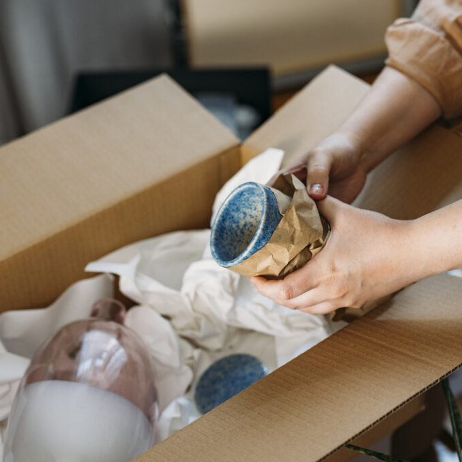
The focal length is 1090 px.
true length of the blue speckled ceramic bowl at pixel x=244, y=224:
8.4 cm
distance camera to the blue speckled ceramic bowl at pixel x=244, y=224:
101.5 cm
